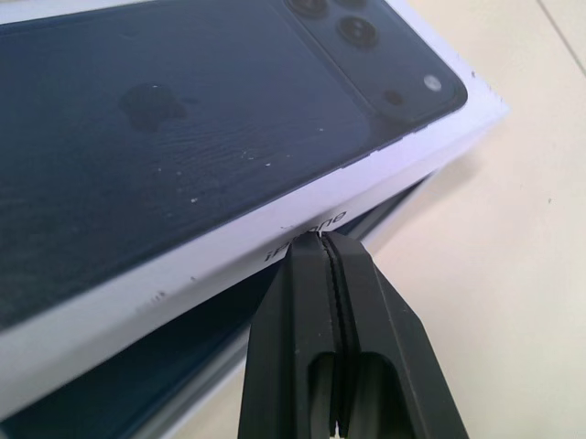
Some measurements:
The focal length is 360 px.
From the viewpoint of this shot, is the spot at pixel (451, 94) under 18 centimeters away? Reply YES or NO.
YES
Of the spot at pixel (251, 139) and the spot at pixel (65, 250), which lies nearer to the camera?
The spot at pixel (65, 250)
distance from camera to the spot at pixel (165, 99)?
9.4 centimeters
Estimate how far from the lens the spot at pixel (207, 99) is.
9.7 centimeters
Give me the range from the camera to the spot at pixel (59, 80).
9.0 centimeters
distance camera the spot at pixel (367, 326)
6.2 centimeters
